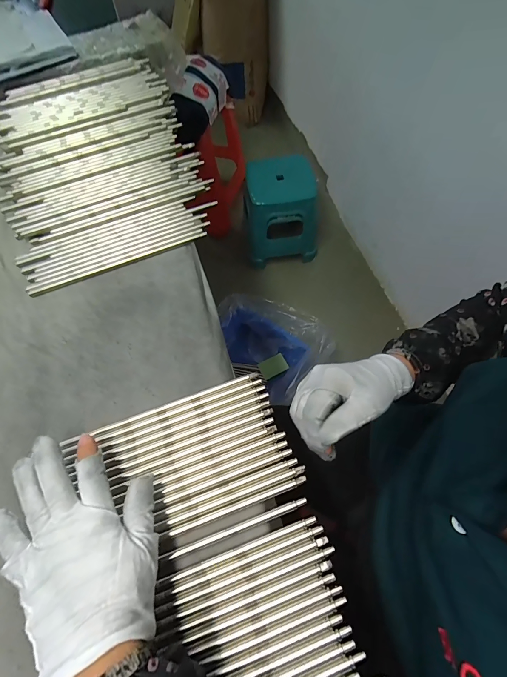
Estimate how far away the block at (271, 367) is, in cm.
107.6
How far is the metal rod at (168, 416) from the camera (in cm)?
30.1
